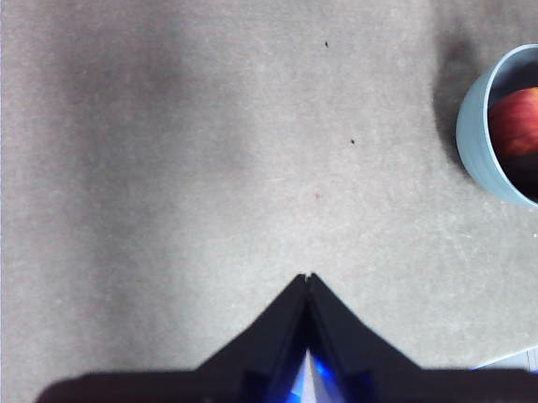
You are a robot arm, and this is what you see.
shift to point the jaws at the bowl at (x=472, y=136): right 11 cm, up 1 cm
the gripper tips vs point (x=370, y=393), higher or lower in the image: higher
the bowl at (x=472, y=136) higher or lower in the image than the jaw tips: higher
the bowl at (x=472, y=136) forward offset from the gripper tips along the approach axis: 18 cm
